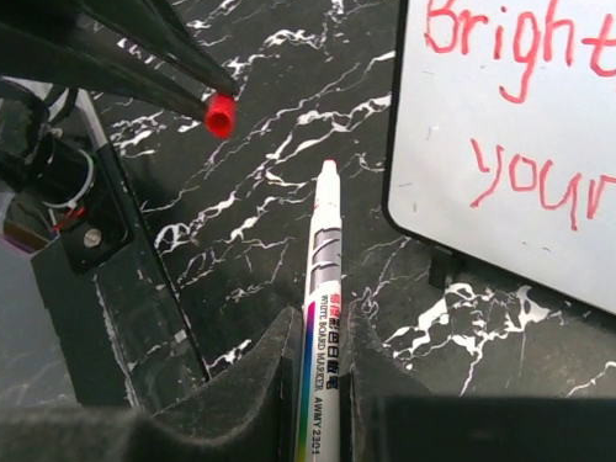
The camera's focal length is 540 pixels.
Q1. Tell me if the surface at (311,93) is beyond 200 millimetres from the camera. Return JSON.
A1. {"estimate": true}

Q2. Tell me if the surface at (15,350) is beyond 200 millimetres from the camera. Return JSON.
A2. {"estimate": true}

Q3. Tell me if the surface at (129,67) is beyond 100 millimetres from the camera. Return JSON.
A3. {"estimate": true}

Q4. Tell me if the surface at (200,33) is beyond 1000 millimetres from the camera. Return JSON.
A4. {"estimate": false}

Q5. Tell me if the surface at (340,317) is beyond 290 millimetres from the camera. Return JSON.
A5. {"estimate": false}

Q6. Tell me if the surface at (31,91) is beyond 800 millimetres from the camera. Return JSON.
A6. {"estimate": false}

